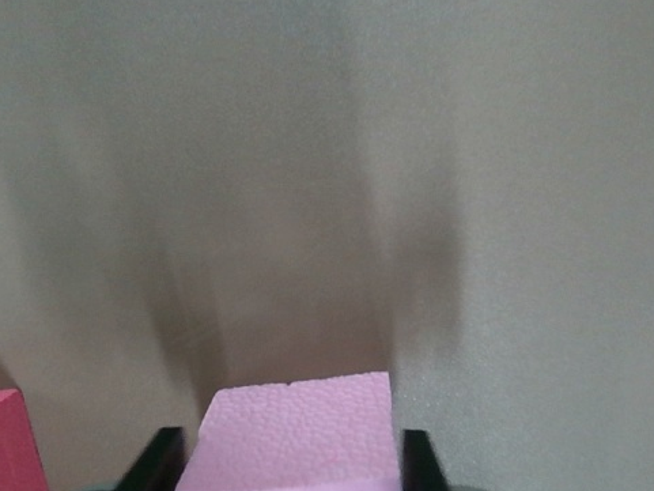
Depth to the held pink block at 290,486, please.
0.117 meters
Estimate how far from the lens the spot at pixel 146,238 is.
0.174 meters
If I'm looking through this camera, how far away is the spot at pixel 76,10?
0.163 meters
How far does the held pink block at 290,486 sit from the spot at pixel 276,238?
0.079 meters
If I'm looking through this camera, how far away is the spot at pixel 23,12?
0.164 meters
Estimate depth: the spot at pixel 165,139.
0.168 meters
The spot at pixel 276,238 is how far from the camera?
0.172 meters
